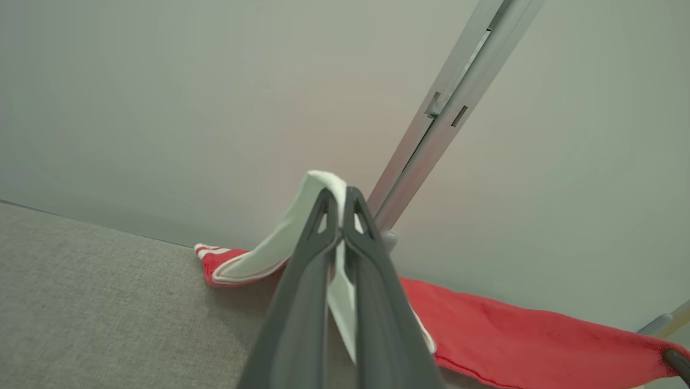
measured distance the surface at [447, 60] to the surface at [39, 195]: 69.4 cm
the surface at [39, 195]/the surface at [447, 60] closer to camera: the surface at [447, 60]
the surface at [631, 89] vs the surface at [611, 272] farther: the surface at [611, 272]
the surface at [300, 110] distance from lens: 41.6 cm
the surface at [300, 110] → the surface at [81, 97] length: 31.2 cm
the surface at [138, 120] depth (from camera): 40.3 cm
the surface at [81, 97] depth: 37.7 cm
